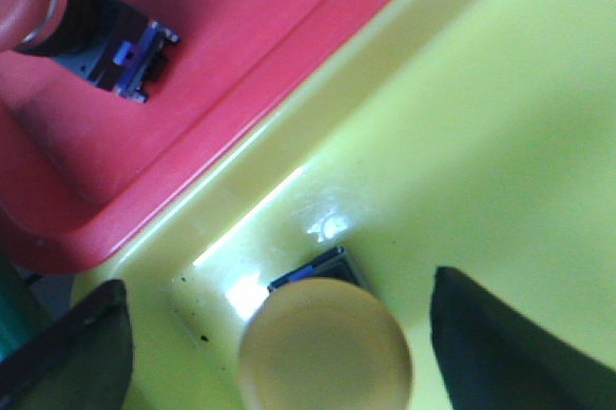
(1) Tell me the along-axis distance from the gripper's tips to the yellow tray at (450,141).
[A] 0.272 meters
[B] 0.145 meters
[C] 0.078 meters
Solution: [C] 0.078 meters
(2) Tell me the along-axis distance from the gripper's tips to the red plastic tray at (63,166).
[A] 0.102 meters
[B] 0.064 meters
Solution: [A] 0.102 meters
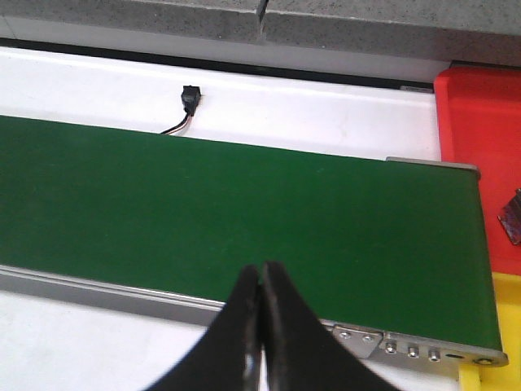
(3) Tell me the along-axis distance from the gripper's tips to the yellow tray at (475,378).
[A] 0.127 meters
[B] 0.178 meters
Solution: [A] 0.127 meters
